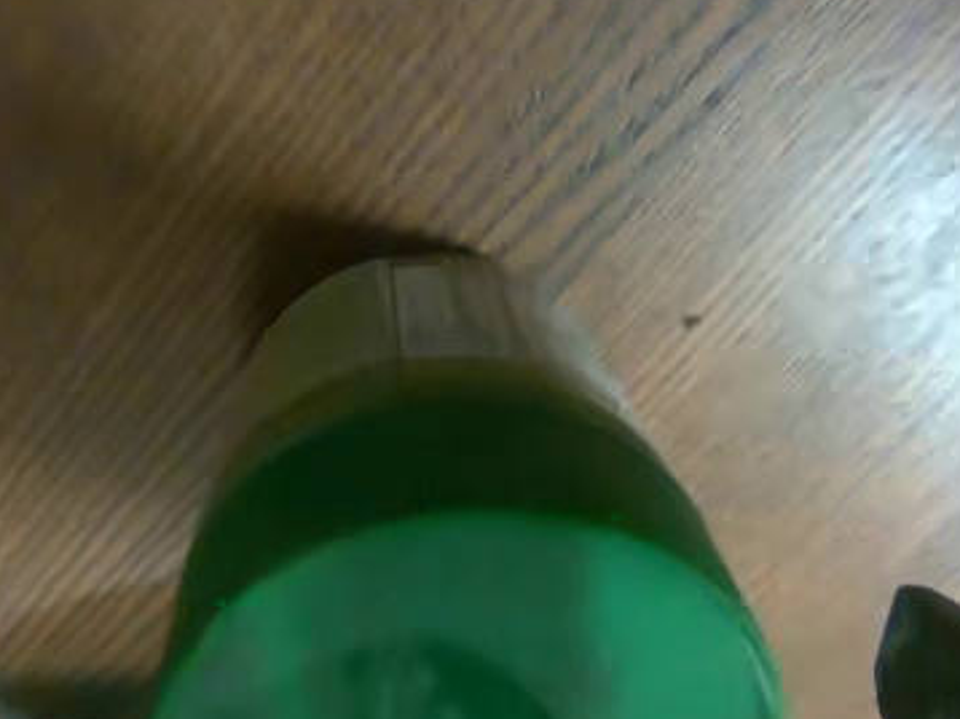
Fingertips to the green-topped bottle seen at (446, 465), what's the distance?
roughly 2.4cm
